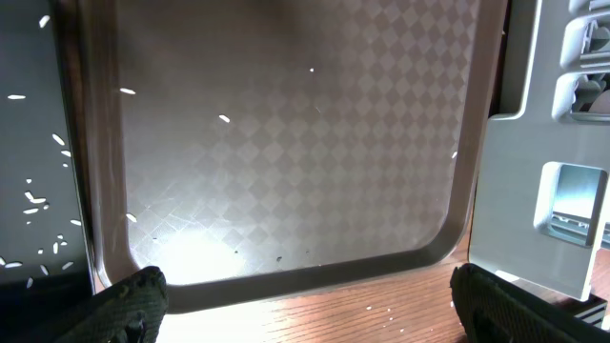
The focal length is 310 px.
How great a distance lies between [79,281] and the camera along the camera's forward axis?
0.181m

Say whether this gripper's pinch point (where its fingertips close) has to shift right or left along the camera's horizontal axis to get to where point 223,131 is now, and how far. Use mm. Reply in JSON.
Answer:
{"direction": "left", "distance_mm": 53}

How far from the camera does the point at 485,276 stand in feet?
0.266

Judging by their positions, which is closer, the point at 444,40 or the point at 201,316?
the point at 201,316

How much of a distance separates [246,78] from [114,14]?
0.076 metres

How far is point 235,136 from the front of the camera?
0.202m

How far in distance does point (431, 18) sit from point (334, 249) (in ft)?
0.661

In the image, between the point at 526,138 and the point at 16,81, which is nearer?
the point at 16,81

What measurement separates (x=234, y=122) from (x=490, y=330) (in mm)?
170

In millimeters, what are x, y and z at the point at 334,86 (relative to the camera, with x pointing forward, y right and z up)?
(224, 19, 62)

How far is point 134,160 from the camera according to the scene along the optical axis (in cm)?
18.1

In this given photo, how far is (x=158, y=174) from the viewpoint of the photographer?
18.8 centimetres

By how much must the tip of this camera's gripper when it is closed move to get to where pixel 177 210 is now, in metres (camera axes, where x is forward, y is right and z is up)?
(0.102, -0.082, 0.009)

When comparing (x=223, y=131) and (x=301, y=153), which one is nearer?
(x=223, y=131)

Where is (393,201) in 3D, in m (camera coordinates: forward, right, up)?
(0.269, 0.074, -0.026)

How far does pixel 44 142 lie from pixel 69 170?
18 millimetres

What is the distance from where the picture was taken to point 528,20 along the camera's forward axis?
0.275m

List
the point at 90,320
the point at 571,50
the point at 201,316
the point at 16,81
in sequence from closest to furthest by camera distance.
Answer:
the point at 90,320 → the point at 16,81 → the point at 201,316 → the point at 571,50

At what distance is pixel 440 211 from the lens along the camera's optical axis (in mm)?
297

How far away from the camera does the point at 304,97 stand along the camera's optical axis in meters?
0.216

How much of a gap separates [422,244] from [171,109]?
0.246 meters

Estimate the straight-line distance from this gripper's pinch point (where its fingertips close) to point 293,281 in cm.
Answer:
15.2

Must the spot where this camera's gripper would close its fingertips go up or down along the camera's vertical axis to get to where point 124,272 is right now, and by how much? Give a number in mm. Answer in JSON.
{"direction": "down", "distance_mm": 28}

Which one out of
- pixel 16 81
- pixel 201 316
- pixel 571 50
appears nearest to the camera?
pixel 16 81

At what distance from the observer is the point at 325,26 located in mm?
212

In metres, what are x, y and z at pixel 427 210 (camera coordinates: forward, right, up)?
(0.288, 0.112, -0.035)

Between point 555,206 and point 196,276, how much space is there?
0.303 m
